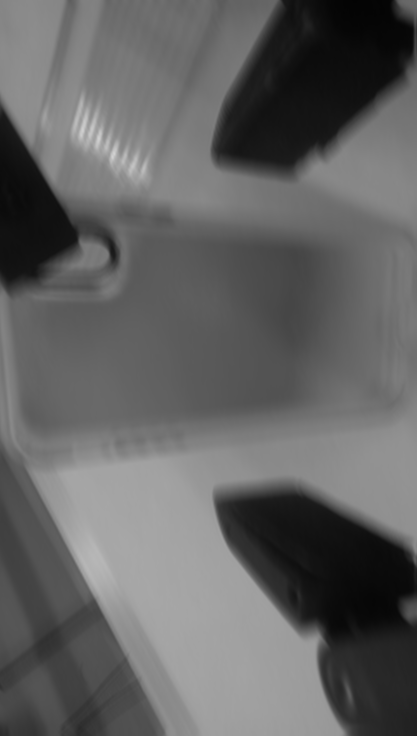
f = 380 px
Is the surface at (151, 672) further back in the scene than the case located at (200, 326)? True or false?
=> true
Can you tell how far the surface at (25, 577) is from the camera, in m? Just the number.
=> 1.274
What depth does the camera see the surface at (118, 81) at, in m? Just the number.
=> 0.232
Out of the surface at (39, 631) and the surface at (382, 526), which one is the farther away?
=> surface at (39, 631)
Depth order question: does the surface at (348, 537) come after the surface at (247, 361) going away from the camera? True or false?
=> false
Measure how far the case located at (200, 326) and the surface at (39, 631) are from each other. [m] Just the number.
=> 1.458
